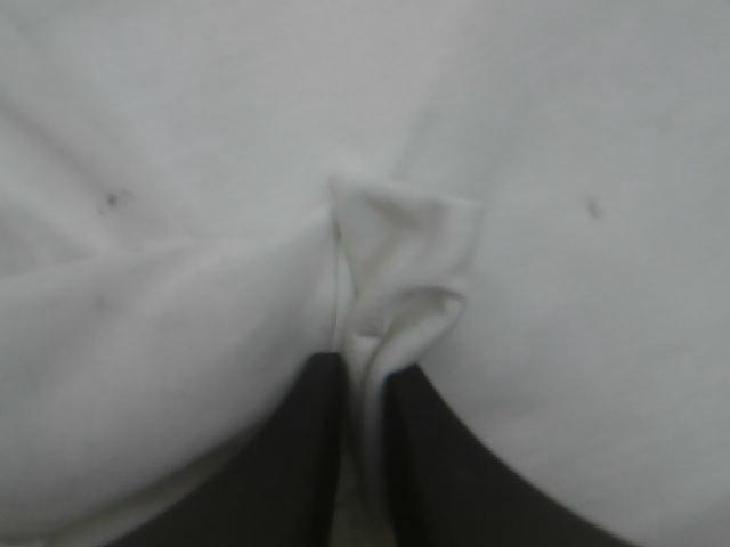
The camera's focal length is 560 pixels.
Prompt: What's the 3D distance point (672, 311) to point (526, 514)?
Response: 8.3 centimetres.

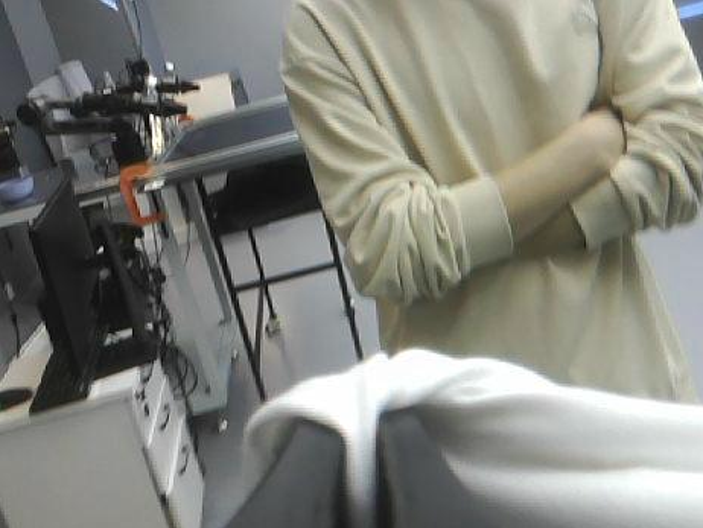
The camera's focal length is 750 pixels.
Prompt: What's the 3D distance point (78, 286) to point (551, 89)?
Response: 154.0 centimetres.

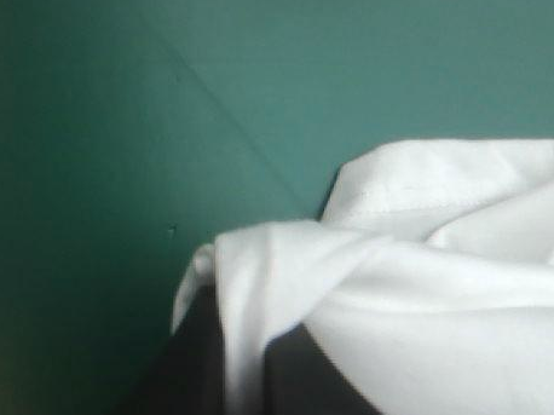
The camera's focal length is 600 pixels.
Prompt: What's the 3D distance point (38, 18) to point (145, 339)?
Response: 10.4 centimetres.

